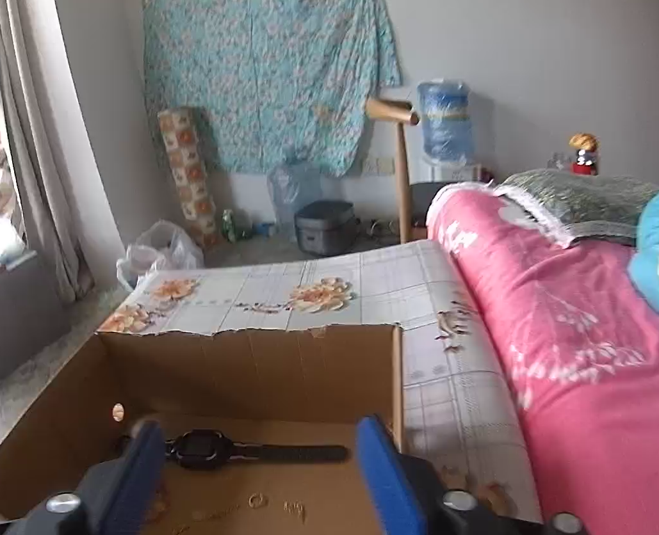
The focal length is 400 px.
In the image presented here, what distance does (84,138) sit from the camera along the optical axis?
148.0 cm

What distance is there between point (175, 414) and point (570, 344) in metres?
0.45

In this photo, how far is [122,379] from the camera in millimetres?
369

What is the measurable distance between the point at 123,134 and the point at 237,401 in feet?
6.08

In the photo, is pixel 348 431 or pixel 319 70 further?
pixel 319 70

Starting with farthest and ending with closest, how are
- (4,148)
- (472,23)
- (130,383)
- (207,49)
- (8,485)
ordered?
(207,49) > (472,23) > (4,148) > (130,383) > (8,485)

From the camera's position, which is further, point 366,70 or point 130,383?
point 366,70

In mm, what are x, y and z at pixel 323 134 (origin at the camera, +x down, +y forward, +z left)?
(-701, 1991, 14)

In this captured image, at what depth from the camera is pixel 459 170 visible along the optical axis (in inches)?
69.91

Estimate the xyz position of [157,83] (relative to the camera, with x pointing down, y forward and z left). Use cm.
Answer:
(-107.3, 189.0, 89.7)

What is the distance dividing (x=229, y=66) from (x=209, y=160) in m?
0.55

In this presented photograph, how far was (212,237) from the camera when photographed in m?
2.09

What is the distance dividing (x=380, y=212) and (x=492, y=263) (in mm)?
1602

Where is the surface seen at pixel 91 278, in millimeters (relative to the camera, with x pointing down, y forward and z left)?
(21, 1817, 1250)

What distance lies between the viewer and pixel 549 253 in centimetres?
56.1

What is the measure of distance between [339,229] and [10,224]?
1562 mm

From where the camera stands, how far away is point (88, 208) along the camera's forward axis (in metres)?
1.65

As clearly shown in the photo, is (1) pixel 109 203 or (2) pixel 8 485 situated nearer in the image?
(2) pixel 8 485

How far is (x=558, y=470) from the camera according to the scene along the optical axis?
0.26 m

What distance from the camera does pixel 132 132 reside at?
1.80 m

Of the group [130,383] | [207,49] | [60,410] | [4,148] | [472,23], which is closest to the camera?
[60,410]

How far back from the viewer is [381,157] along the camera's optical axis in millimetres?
2030

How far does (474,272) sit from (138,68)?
2.11m
